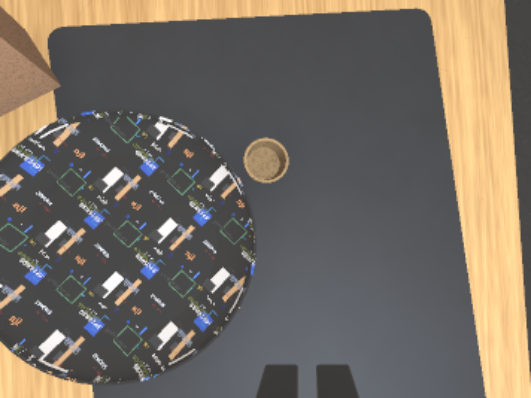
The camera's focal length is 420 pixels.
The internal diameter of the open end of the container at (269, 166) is 3.6 centimeters.
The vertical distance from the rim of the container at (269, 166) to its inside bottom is 2.6 centimeters.
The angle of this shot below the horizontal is 83 degrees.
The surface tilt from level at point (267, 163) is 0 degrees.
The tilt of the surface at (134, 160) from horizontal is 2 degrees.
